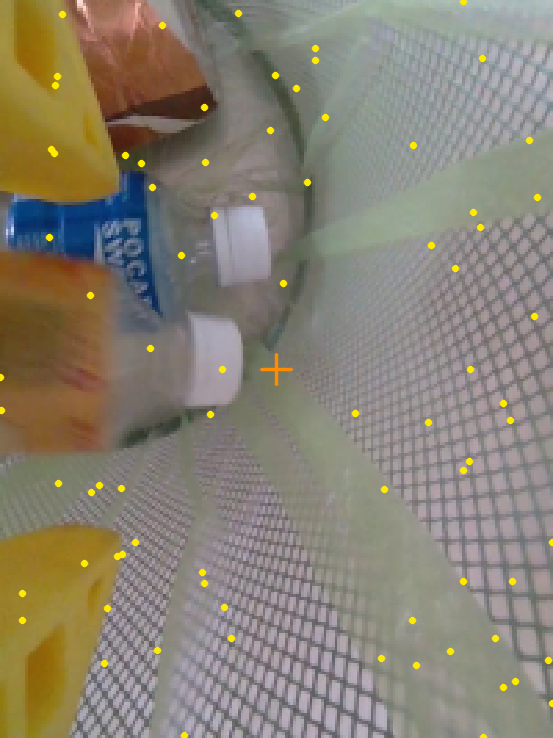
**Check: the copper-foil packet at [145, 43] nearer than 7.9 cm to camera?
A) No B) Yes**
A

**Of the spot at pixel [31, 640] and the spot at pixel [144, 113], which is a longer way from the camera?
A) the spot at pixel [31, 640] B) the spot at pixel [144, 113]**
B

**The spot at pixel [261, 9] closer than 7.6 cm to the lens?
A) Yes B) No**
B

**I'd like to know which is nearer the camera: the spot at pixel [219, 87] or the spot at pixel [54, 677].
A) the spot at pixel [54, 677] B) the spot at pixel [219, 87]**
A

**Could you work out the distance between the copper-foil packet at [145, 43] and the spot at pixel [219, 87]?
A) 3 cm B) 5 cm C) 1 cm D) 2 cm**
B

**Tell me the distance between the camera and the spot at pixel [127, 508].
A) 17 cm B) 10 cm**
A

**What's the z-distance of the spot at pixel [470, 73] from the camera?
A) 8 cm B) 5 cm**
A

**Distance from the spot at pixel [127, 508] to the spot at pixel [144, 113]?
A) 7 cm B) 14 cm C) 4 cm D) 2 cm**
B

